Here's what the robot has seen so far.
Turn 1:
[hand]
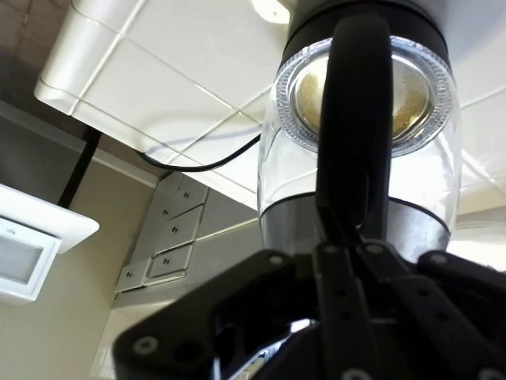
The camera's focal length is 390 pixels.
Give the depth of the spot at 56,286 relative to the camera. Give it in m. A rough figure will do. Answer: 2.1
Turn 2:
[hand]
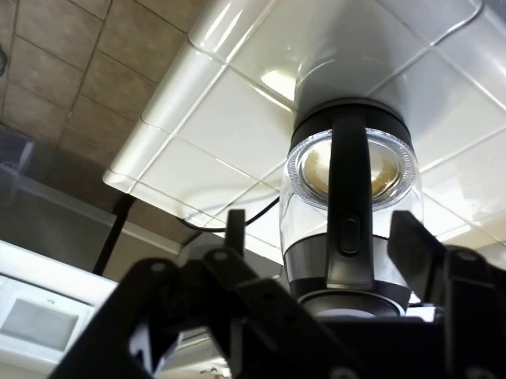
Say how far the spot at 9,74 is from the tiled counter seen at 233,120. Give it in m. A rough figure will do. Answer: 1.7
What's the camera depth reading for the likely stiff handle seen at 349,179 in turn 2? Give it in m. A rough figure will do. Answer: 0.3
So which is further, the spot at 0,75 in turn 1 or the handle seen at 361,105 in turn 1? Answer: spot at 0,75 in turn 1
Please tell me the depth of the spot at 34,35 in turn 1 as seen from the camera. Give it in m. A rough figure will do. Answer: 1.8
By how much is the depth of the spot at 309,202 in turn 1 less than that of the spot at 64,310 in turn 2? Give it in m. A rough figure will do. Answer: 1.6
